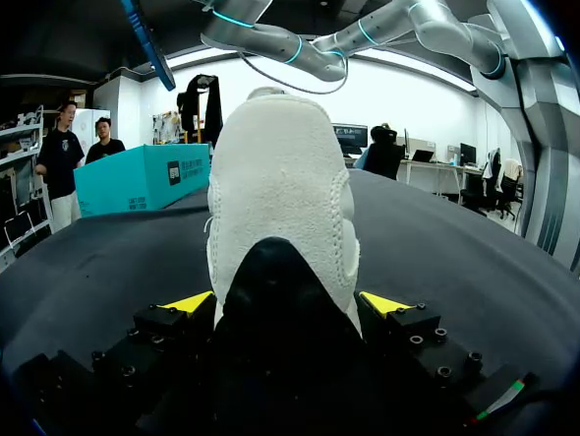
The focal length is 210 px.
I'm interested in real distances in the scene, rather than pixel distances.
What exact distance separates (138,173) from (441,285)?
490mm

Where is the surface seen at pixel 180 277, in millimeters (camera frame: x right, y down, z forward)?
(-99, 54, 165)

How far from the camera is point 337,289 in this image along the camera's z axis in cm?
7.9

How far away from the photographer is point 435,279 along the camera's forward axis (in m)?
0.143

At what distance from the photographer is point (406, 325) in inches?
2.38

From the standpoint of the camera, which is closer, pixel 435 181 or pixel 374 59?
pixel 374 59

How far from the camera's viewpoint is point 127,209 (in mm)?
347

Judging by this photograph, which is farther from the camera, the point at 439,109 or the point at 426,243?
the point at 439,109

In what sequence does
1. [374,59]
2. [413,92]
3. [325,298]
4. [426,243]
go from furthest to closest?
[413,92], [374,59], [426,243], [325,298]

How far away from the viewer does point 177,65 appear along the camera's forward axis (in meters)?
2.331

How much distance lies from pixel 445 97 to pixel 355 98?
6.852 feet

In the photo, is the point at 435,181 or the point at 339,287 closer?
the point at 339,287

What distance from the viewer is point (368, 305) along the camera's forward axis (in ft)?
0.298

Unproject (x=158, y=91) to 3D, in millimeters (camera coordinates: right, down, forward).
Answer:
(-2310, -2238, 2606)

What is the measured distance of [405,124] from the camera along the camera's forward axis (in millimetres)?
2914

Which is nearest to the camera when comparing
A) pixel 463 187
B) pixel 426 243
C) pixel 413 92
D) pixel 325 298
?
pixel 325 298

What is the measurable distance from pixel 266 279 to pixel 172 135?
3689mm

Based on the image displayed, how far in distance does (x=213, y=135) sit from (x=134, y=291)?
8.003 feet

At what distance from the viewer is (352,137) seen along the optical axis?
2.879m

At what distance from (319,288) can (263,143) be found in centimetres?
6.0

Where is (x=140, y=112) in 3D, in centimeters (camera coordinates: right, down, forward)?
(-273.1, -192.0, 268.8)

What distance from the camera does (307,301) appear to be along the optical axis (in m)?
0.069

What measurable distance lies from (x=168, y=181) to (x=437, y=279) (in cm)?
50.8
